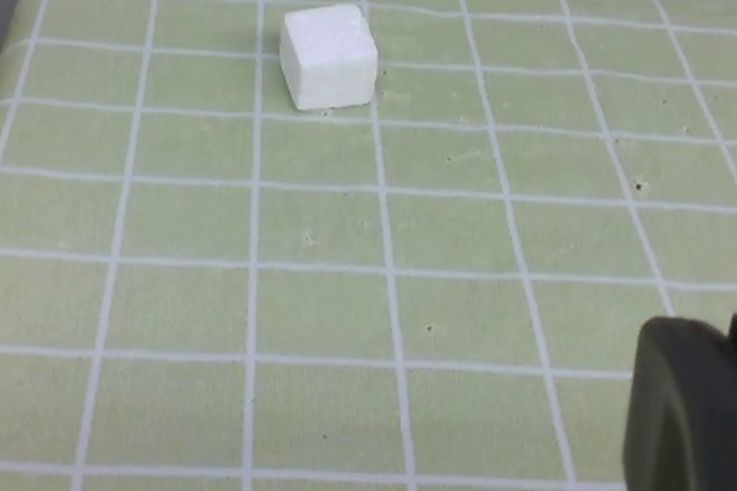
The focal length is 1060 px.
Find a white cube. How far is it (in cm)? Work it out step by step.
Pixel: (328, 50)
Opposite edges: (321, 7), (336, 106)
Size in the image = √((336 - 321)² + (106 - 7)²) = 100 px
Physical size ≈ 4.3 cm
Depth = focal length · physical size / size in the image = 1060 · 4.3 / 100 = 45.6 cm
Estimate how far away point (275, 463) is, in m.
0.324
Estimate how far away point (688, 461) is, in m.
0.086
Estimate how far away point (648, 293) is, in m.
0.388
